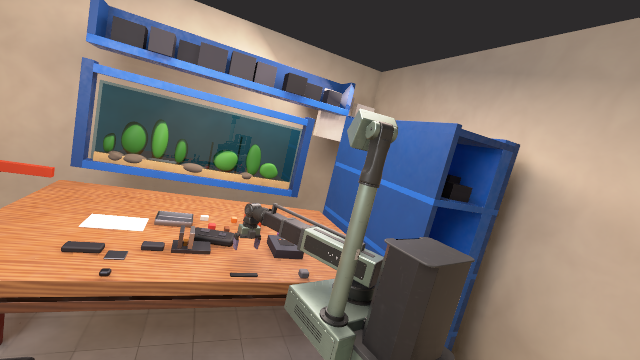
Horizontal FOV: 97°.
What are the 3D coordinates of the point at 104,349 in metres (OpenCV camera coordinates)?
(-1.224, 0.963, 1.615)

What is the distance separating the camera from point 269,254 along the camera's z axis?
1511mm

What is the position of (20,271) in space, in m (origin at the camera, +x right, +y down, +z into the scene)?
(-0.998, 0.305, 0.947)

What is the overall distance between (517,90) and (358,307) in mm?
2015

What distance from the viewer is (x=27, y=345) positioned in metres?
1.531

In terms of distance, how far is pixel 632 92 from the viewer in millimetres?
1500

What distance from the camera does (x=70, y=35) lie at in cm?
250.1

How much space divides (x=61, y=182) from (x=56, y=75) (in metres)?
1.353

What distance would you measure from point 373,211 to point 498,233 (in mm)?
894

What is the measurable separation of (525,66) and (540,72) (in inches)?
5.13

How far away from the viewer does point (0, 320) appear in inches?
57.47

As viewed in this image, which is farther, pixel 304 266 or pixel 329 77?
pixel 329 77

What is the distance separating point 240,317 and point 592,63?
9.301ft

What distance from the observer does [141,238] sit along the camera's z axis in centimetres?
135.7

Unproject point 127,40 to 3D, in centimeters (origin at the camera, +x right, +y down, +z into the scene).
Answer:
(-146.3, -106.0, 216.2)

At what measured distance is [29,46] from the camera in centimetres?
241.9

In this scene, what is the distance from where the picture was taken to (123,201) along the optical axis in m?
1.760

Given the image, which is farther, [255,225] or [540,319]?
[540,319]

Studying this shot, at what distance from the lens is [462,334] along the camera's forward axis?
7.038ft

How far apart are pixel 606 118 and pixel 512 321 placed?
133.4 centimetres

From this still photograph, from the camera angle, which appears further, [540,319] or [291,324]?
[291,324]

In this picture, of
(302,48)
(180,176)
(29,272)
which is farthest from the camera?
(302,48)

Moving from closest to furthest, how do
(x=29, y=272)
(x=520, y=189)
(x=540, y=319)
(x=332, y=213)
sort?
(x=29, y=272) → (x=540, y=319) → (x=520, y=189) → (x=332, y=213)
